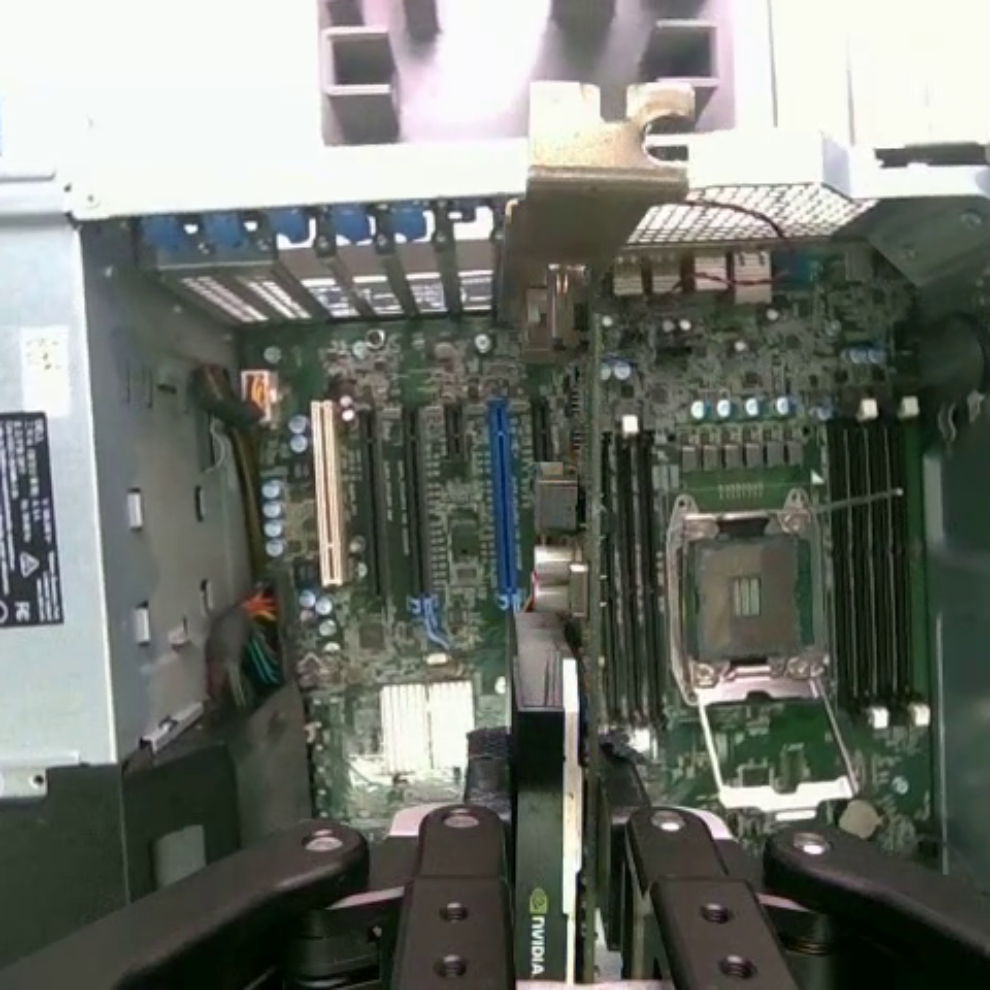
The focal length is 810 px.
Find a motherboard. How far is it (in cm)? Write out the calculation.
Location: (727, 427)
Edges: (269, 587), (920, 547)
Size in the image = √((920 − 269)² + (587 − 547)²) = 652 px
Physical size ≈ 31.6 cm
Distance from the camera = focal length × physical size ÷ size in the image = 810 × 31.6 ÷ 652 = 39.3 cm
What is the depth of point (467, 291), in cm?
34.6
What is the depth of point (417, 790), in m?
0.396
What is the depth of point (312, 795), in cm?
39.6
